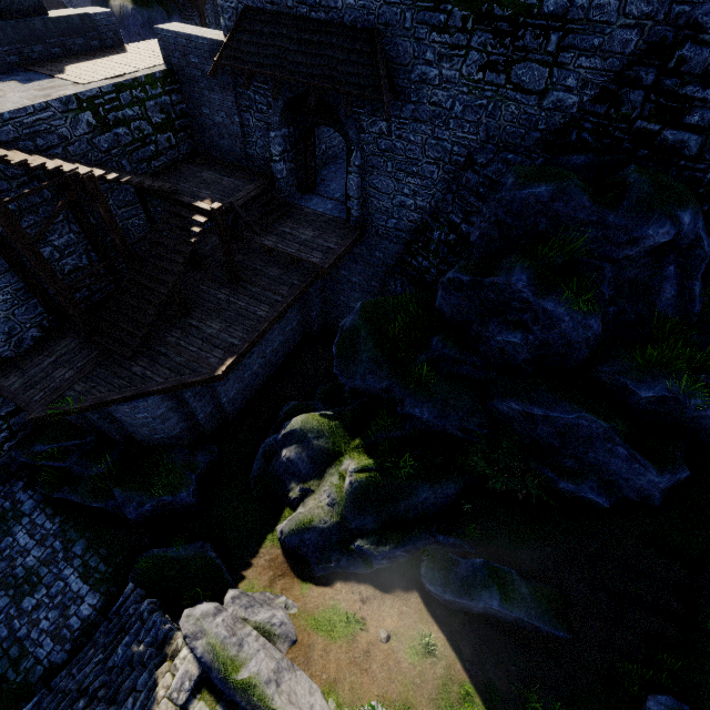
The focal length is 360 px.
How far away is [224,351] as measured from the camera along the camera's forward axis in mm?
12227

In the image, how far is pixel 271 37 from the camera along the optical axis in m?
10.3

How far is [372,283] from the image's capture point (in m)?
15.2

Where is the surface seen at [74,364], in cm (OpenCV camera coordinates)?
(-911, 31, 1154)

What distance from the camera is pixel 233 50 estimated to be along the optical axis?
424 inches

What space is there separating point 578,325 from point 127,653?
1344cm

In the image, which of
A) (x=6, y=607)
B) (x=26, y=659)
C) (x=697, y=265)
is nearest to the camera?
(x=697, y=265)

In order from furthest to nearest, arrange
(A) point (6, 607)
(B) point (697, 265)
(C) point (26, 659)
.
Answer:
1. (A) point (6, 607)
2. (C) point (26, 659)
3. (B) point (697, 265)

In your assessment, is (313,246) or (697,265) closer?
(697,265)

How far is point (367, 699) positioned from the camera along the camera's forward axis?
7.97 meters

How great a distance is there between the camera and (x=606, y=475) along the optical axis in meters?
8.72

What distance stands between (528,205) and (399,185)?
16.0 ft

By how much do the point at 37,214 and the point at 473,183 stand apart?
13.0 m

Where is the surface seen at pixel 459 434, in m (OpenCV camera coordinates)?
(3.04, 2.30, 10.30)

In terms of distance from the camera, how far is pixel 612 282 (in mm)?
8359

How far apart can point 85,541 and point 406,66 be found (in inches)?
679

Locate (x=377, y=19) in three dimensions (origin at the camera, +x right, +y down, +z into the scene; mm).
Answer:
(586, -8641, 9141)

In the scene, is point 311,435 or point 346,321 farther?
point 346,321

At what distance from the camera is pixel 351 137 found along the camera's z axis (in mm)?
11391

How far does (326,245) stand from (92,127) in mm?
7990

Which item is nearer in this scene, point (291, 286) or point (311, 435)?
point (311, 435)

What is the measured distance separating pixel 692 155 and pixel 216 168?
47.8 feet

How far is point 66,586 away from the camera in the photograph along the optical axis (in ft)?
34.9
